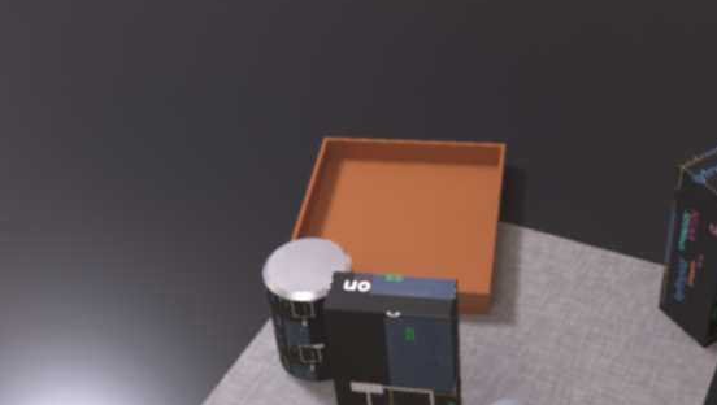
- between the box at [396, 371] and the spot at [282, 371] which is further from camera
- The spot at [282, 371]
- How far away from the viewer does the can at [301, 304] sit? A rough figure will do. Don't use digits.
- Thirty-three inches
- What's the camera depth reading for the spot at [651, 29]? A rough figure will do. Don't use digits.
- Fifty-two inches
- Which of the spot at [364, 205] and the spot at [339, 379] is at the front, depth-wise?
- The spot at [339, 379]
